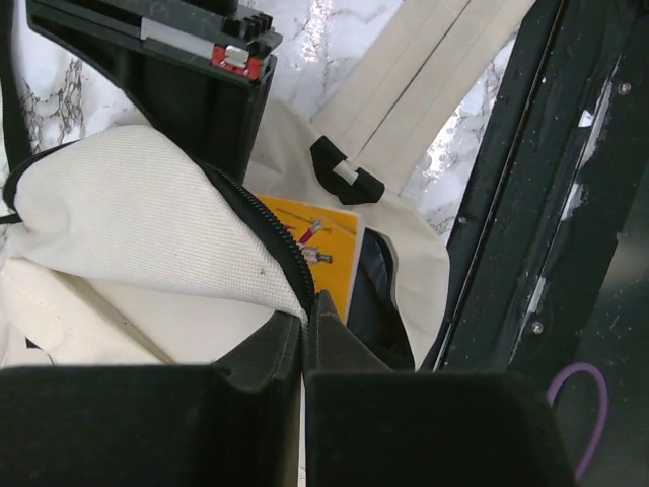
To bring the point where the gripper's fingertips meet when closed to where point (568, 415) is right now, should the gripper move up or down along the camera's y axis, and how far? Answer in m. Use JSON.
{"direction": "down", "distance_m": 0.151}

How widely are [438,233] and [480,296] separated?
7.6 centimetres

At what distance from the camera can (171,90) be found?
7.42 inches

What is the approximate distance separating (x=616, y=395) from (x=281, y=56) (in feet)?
1.535

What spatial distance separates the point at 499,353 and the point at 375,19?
0.340m

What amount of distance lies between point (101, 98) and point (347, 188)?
0.794 feet

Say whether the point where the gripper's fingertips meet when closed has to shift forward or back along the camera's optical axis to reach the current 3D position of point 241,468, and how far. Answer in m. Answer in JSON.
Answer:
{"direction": "back", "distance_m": 0.099}

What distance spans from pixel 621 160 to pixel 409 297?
9.82 inches

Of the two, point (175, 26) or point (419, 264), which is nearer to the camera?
point (175, 26)

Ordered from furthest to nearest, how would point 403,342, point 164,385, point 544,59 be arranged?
point 544,59 → point 403,342 → point 164,385

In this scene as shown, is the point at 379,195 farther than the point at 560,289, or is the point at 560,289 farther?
the point at 560,289

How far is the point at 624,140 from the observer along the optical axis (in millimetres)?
374

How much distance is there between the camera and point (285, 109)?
351 millimetres

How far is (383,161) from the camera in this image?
373mm

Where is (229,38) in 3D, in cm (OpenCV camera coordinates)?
(-3.9, -8.5, 15.9)

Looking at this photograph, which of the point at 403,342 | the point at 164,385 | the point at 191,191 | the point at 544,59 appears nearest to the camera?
the point at 164,385

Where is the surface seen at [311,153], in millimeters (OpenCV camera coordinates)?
(-13, -82, 344)

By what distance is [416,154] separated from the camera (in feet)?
1.227

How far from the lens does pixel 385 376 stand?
0.108 ft

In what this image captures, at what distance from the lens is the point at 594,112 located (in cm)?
37.2

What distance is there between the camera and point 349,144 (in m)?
0.371

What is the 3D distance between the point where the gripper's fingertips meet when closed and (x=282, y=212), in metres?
0.084

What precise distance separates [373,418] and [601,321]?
17.88 inches

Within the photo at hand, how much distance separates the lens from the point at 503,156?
0.378 meters

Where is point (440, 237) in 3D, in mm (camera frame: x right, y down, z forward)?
(109, -10, 381)

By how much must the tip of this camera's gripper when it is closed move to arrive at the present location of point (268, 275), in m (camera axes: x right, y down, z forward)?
(-0.013, -0.010, -0.020)
